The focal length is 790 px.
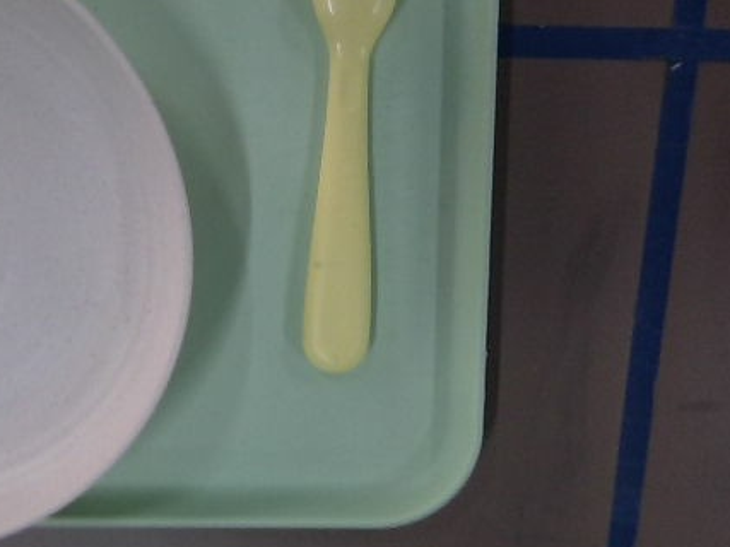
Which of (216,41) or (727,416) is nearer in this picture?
(216,41)

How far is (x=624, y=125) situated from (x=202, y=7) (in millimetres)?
137

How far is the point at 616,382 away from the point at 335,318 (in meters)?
0.097

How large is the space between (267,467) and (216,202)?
3.64 inches

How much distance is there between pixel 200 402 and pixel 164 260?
0.051 m

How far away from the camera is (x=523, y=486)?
0.906ft

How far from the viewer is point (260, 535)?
0.275 m

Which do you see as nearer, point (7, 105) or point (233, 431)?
point (7, 105)

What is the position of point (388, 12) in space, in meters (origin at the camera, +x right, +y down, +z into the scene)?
(0.007, -0.079, 0.244)

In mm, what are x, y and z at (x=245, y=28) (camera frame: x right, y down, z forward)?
(-37, -76, 247)

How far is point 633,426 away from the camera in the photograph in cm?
27.4

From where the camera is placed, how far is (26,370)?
26.1 centimetres

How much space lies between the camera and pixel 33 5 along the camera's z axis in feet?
0.758

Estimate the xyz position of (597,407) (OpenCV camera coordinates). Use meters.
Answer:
(0.078, 0.045, 0.273)

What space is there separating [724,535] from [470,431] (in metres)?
0.101

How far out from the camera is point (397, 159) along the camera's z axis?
0.256 metres

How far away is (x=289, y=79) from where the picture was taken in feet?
0.822

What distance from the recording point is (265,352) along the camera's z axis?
26.4 cm

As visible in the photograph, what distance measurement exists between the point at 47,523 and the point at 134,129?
0.449 ft

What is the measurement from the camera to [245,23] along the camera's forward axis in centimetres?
24.7

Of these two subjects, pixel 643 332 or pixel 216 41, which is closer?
pixel 216 41
